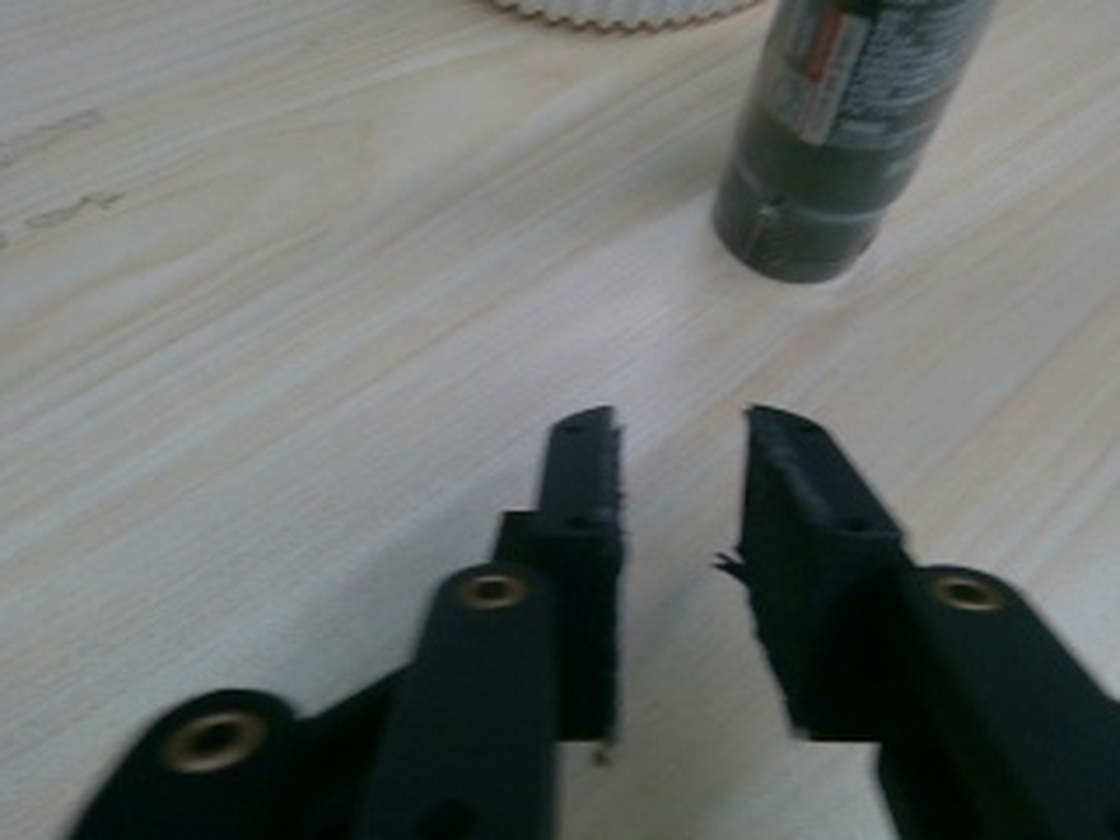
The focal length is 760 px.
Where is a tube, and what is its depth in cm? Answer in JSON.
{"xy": [841, 120], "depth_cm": 13.6}
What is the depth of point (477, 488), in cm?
14.2
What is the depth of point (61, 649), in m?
0.121
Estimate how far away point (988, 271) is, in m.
0.183
